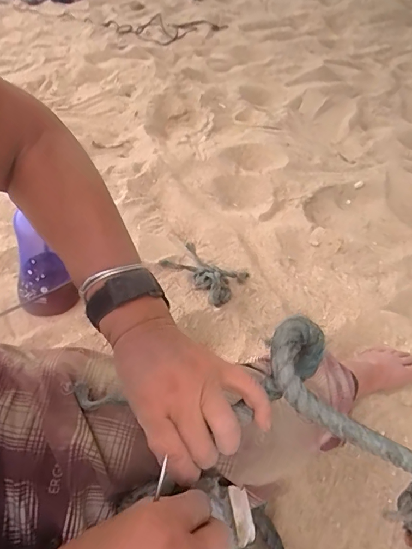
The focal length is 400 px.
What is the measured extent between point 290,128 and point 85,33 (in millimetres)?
1148

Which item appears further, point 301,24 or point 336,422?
point 301,24

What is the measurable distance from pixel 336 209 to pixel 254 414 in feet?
2.744

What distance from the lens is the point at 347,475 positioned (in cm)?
62.7

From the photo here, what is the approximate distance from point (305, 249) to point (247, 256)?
136mm

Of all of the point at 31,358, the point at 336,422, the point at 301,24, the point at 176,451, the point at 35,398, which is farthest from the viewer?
the point at 301,24

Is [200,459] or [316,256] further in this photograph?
[316,256]

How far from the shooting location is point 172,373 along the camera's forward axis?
10.68 inches

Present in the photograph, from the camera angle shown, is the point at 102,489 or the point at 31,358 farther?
the point at 31,358

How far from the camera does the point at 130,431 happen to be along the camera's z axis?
0.344 metres

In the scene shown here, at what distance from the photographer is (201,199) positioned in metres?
1.045

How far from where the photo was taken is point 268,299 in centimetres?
84.6

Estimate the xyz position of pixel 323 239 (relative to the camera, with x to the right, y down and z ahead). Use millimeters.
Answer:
(274, -82, 925)

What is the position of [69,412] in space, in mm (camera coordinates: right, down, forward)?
(-119, 119, 346)

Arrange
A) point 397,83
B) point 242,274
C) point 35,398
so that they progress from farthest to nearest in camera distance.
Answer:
point 397,83
point 242,274
point 35,398

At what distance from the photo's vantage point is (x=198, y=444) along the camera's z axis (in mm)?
263

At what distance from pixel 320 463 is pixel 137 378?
47.6cm

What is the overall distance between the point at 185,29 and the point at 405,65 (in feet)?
3.200

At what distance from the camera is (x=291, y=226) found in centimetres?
96.7

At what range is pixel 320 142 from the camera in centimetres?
126.4

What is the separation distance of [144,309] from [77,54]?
159.9 cm

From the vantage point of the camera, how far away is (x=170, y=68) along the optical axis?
1.540 meters

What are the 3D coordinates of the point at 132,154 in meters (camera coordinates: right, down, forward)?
(-0.216, -0.353, 1.175)
